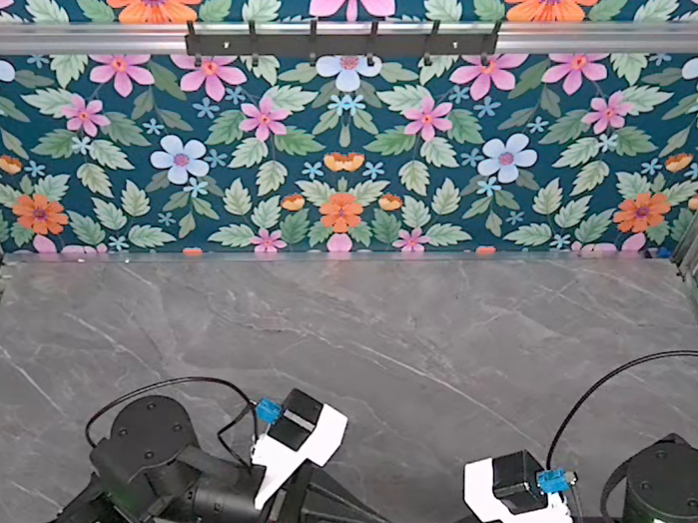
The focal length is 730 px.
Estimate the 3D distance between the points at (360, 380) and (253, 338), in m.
0.18
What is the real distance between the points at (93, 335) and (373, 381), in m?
0.44
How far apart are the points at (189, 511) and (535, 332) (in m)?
0.74
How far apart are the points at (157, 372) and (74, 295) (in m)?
0.21
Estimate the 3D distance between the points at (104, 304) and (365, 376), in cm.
43.8
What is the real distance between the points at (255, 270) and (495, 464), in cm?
77.2
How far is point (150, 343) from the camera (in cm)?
112.0
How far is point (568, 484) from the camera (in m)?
0.47
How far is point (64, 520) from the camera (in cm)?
55.1
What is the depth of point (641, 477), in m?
0.47
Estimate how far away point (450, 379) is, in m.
1.08
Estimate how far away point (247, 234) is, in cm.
123.2
